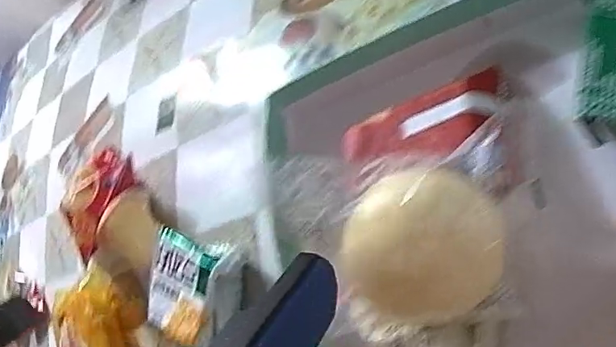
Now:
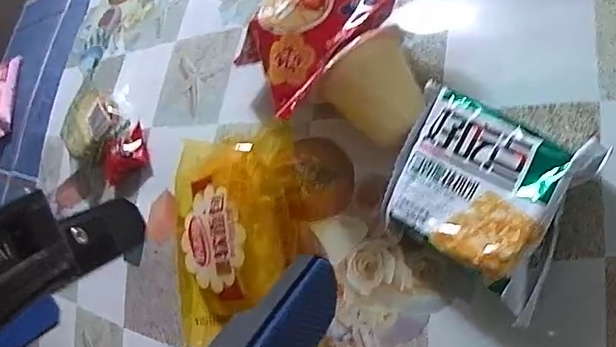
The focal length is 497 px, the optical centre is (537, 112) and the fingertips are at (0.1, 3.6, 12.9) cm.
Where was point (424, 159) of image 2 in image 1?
[157, 278]
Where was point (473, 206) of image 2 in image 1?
[178, 305]
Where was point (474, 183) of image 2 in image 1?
[178, 290]
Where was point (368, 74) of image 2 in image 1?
[122, 228]
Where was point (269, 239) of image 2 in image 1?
[103, 346]
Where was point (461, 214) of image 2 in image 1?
[174, 312]
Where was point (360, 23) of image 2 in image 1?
[112, 194]
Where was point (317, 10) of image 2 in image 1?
[92, 188]
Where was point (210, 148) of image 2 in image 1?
[65, 294]
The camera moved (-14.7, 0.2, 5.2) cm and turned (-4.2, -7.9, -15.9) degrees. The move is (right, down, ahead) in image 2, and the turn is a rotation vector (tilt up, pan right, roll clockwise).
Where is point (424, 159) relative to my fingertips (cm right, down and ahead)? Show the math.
Same point in image 1: (157, 278)
Lens distortion: too large to triangulate
Depth ≈ 17.3 cm
Right of the camera = (x - centre x) · depth / focal length = (424 - 537) · 17.3 / 497 = -3.9 cm
Down from the camera = (y - centre y) · depth / focal length = (159 - 112) · 17.3 / 497 = 1.6 cm
Offset = (right, down, depth) - fingertips = (-3.9, 1.6, 17.3) - (0.1, 3.6, 12.9) = (-4.0, -2.0, 4.4) cm
Between the fingers? no
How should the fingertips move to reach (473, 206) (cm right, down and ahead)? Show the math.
Same point in image 1: (178, 305)
Lens distortion: too large to triangulate
Depth ≈ 16.2 cm
Right of the camera = (x - centre x) · depth / focal length = (473 - 537) · 16.2 / 497 = -2.1 cm
Down from the camera = (y - centre y) · depth / focal length = (206 - 112) · 16.2 / 497 = 3.1 cm
Offset = (right, down, depth) - fingertips = (-2.1, 3.1, 16.2) - (0.1, 3.6, 12.9) = (-2.2, -0.5, 3.3) cm
Between the fingers? no
